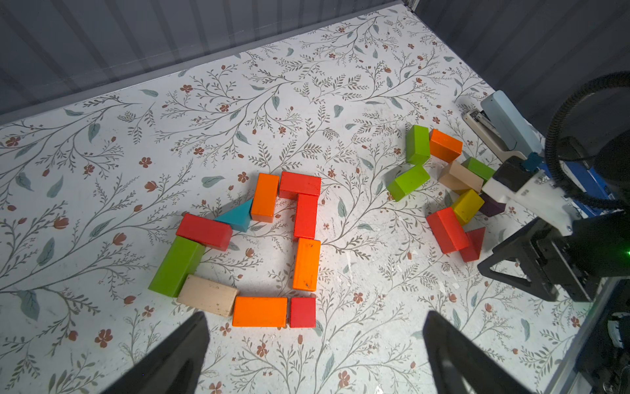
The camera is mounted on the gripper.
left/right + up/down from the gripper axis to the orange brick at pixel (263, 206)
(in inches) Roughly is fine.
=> Move 3 in left and 2 in down.
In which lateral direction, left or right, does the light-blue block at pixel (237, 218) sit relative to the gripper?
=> Confirmed: left.
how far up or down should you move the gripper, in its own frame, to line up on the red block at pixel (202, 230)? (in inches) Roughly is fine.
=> Move 3 in down.
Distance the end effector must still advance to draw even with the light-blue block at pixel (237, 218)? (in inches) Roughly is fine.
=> It's 7 in.
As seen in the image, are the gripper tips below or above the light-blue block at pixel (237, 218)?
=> In the image, the gripper tips are below the light-blue block at pixel (237, 218).
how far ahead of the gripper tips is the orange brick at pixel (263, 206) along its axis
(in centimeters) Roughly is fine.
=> 20 cm more.
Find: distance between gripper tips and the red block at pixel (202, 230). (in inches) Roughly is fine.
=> It measures 9 in.
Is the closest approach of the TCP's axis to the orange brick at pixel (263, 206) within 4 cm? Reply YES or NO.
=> NO
